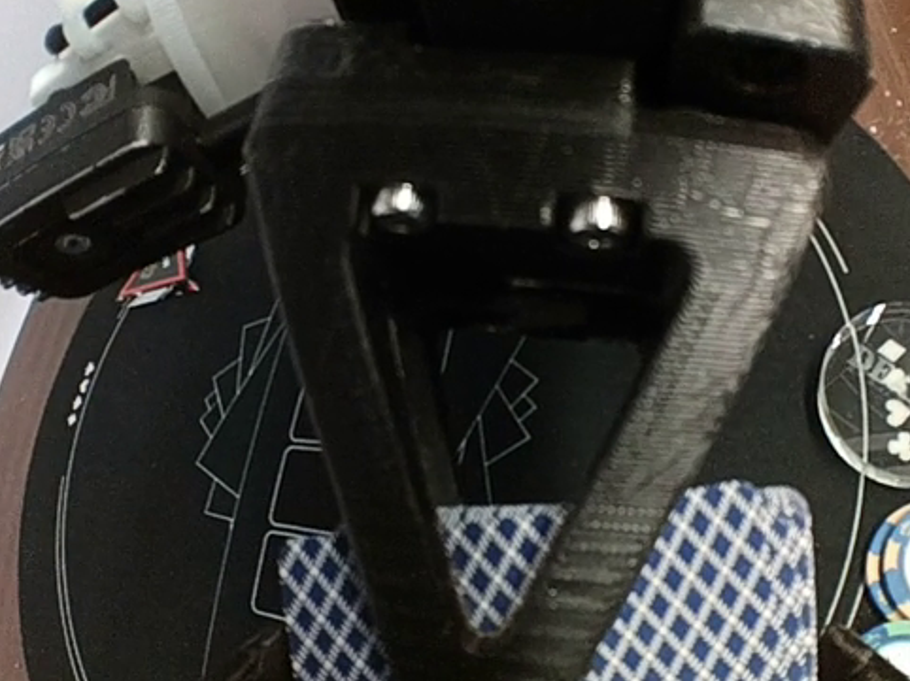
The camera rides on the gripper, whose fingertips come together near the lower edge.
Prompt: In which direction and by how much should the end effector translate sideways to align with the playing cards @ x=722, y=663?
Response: It comes to 2cm to the right.

